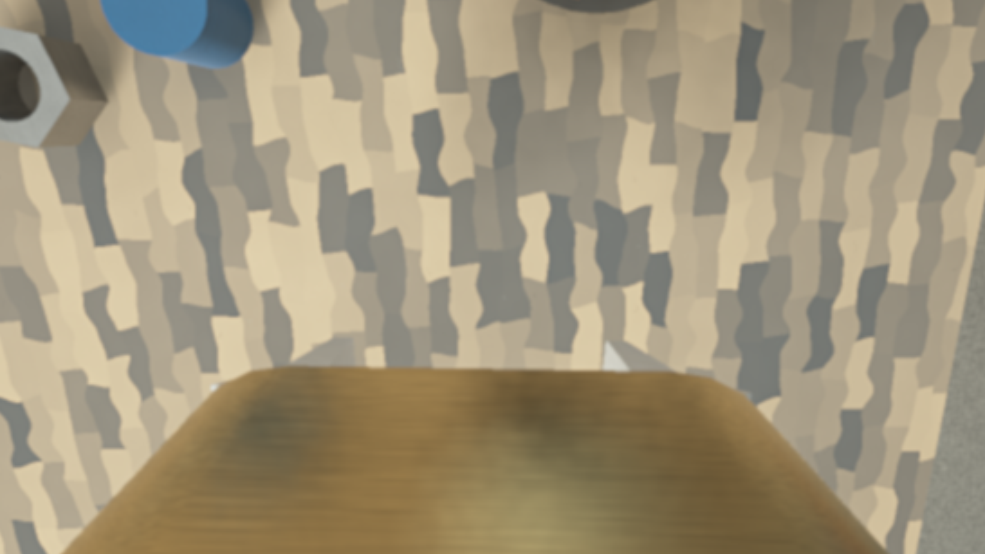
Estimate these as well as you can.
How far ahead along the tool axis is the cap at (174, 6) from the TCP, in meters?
around 0.012 m
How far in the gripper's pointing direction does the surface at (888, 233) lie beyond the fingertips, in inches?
around 1.9 in
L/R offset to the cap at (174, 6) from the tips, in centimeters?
7.9 cm to the left
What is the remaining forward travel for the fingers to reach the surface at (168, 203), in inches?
around 1.5 in
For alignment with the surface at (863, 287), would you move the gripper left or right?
right
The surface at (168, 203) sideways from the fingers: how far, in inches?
4.2 in to the left
